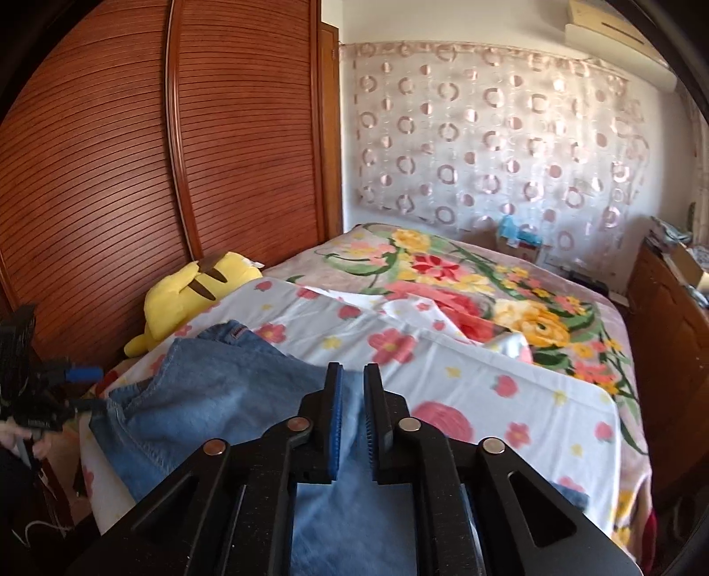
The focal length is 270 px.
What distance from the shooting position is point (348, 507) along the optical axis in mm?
181

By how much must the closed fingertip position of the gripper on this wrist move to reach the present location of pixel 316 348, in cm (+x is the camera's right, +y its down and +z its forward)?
(-3.8, 1.3, 20.4)

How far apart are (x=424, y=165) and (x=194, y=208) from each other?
1.657 m

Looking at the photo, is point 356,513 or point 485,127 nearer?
point 356,513

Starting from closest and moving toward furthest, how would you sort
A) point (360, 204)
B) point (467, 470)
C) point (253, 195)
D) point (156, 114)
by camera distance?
point (467, 470) < point (156, 114) < point (253, 195) < point (360, 204)

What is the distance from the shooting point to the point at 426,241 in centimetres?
130.1

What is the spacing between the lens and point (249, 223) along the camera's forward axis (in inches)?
40.87

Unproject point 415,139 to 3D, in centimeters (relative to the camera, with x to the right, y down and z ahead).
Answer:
(50.4, -123.4, 175.3)

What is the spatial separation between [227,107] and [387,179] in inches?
60.72

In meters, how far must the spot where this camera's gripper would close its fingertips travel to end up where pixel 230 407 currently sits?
0.159

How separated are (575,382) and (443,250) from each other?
1.033 m

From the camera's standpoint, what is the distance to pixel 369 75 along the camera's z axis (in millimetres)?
1609

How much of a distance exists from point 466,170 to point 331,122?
3.358 feet

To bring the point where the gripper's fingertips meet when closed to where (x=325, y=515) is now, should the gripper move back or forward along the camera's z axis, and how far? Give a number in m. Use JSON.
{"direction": "forward", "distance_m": 0.045}

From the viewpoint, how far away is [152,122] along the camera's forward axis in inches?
21.16

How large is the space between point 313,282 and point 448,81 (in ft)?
5.730

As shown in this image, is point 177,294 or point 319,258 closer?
point 177,294

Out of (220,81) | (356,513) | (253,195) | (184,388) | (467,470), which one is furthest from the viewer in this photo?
(253,195)

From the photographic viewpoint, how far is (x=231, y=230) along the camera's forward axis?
978mm

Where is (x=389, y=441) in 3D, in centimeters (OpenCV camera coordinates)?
(1.1, 3.6, 6.9)

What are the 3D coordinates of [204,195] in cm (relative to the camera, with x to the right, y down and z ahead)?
(-49.3, -38.7, 82.0)

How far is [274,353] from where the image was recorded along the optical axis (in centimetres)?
29.4

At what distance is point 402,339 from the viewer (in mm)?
344

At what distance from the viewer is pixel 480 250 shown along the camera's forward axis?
125.2 cm

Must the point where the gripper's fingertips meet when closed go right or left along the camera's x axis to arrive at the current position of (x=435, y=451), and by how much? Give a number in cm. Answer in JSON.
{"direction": "right", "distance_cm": 2.0}

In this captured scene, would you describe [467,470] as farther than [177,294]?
No

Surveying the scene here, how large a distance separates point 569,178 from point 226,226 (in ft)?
6.608
